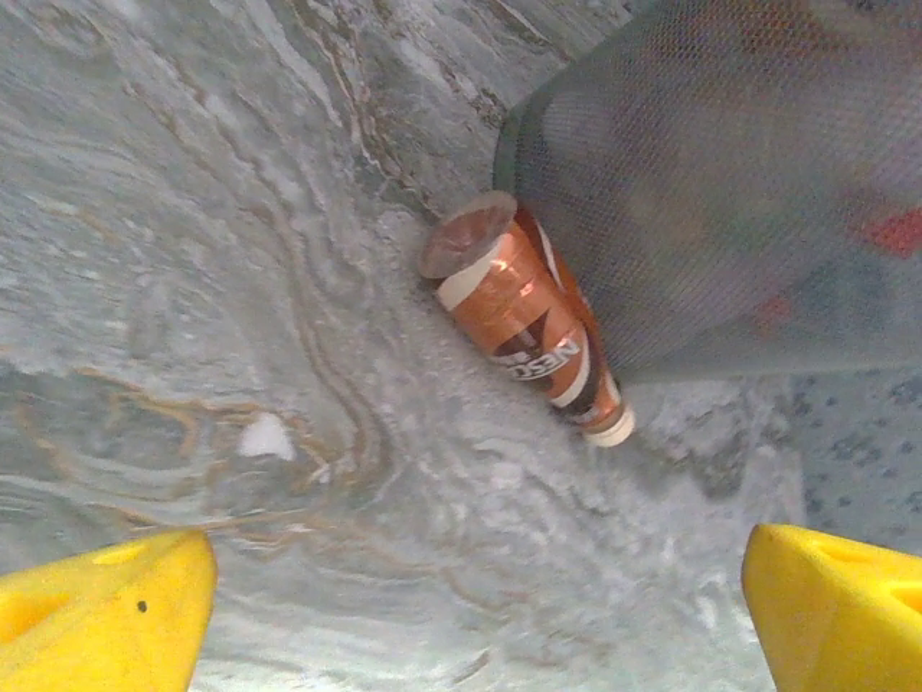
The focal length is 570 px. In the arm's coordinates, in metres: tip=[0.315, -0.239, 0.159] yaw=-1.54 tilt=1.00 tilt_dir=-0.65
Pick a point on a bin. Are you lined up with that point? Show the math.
Bin: pixel (721, 173)
Spot straight below the gripper: (184, 530)
Gap right in the image ~ 0.161 m
Gap up in the image ~ 0.147 m
Image right, in the arm's axes = (cos(yaw), sin(yaw)) = (cos(-1.54), sin(-1.54)) = (0.031, -1.000)
Image up, in the arm's axes = (-sin(yaw), cos(yaw)) = (1.000, 0.031)
Move = gap right * image right + gap up * image up = 0.161 * (0.031, -1.000) + 0.147 * (1.000, 0.031) = (0.152, -0.156) m
New position = tip + move = (0.315, -0.239) + (0.152, -0.156) = (0.467, -0.395) m
Distance to move = sqrt(0.152**2 + (-0.156)**2) = 0.218 m
Lined up (within 0.02 m)? 0.218 >= 0.02, so no
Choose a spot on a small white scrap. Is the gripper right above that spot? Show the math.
Small white scrap: pixel (262, 437)
Spot straight below the gripper: (184, 530)
Gap right in the image ~ 0.025 m
Gap up in the image ~ 0.033 m
Image right, in the arm's axes = (cos(yaw), sin(yaw)) = (cos(-1.54), sin(-1.54)) = (0.031, -1.000)
Image up, in the arm's axes = (-sin(yaw), cos(yaw)) = (1.000, 0.031)
Move = gap right * image right + gap up * image up = 0.025 * (0.031, -1.000) + 0.033 * (1.000, 0.031) = (0.034, -0.024) m
New position = tip + move = (0.315, -0.239) + (0.034, -0.024) = (0.349, -0.263) m
Distance to move = sqrt(0.034**2 + (-0.024)**2) = 0.042 m
Lined up (within 0.02 m)? 0.042 >= 0.02, so no
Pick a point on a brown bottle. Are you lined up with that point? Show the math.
Brown bottle: pixel (526, 319)
Spot straight below the gripper: (184, 530)
Gap right in the image ~ 0.116 m
Gap up in the image ~ 0.088 m
Image right, in the arm's axes = (cos(yaw), sin(yaw)) = (cos(-1.54), sin(-1.54)) = (0.031, -1.000)
Image up, in the arm's axes = (-sin(yaw), cos(yaw)) = (1.000, 0.031)
Move = gap right * image right + gap up * image up = 0.116 * (0.031, -1.000) + 0.088 * (1.000, 0.031) = (0.092, -0.113) m
New position = tip + move = (0.315, -0.239) + (0.092, -0.113) = (0.407, -0.352) m
Distance to move = sqrt(0.092**2 + (-0.113)**2) = 0.146 m
Lined up (within 0.02 m)? 0.146 >= 0.02, so no
